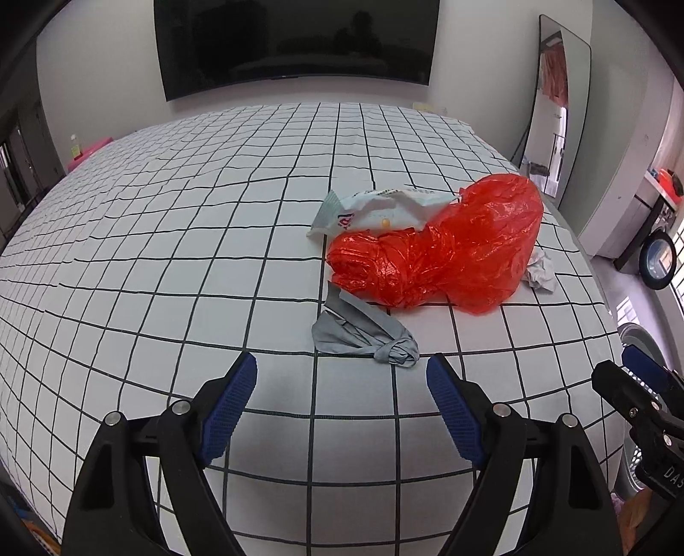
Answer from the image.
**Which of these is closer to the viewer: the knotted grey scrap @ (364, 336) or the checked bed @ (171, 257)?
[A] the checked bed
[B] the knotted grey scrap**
B

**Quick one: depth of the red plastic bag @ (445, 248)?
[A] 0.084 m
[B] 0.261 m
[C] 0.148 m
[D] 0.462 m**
C

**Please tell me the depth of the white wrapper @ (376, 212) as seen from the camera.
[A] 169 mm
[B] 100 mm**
A

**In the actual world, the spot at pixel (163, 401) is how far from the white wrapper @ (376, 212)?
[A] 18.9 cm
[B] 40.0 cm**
A

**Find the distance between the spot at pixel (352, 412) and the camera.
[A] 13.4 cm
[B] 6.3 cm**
A

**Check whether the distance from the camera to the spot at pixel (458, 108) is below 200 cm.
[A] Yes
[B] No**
A

